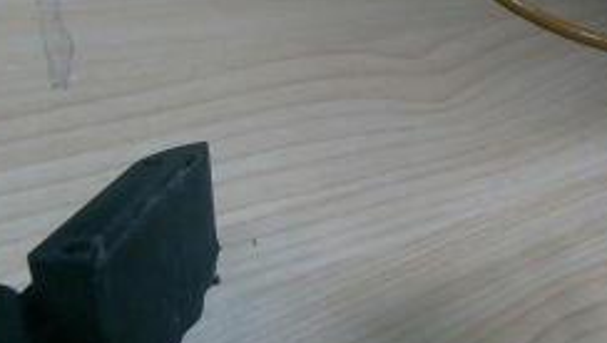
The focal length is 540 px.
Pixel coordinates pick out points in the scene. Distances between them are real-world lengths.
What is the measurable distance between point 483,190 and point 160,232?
0.361 feet

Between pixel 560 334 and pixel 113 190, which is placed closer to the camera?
pixel 113 190

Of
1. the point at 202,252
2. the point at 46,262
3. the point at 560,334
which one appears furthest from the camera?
the point at 560,334

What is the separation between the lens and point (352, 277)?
0.462ft

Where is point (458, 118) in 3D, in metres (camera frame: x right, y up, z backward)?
(0.055, 0.019, -0.183)

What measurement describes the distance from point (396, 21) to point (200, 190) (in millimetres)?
153

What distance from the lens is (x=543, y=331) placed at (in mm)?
130

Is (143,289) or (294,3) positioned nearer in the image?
(143,289)

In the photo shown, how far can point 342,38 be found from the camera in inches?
8.29

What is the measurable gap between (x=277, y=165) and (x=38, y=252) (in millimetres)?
100

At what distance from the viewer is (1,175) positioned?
161 mm

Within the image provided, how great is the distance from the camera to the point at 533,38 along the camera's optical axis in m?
0.217

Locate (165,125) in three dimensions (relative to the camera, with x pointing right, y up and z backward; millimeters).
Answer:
(-43, 15, -176)

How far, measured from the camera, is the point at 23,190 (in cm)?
15.8

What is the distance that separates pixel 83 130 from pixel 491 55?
0.149 metres

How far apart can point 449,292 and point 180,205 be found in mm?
80

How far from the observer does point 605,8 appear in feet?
0.772

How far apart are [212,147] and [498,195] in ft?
0.292

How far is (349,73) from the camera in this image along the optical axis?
197 mm

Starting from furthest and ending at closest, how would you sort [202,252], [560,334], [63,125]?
[63,125] → [560,334] → [202,252]

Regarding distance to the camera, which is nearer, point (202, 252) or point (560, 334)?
point (202, 252)

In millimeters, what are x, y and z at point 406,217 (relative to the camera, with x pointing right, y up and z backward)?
(30, -13, -153)

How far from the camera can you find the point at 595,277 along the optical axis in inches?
5.53
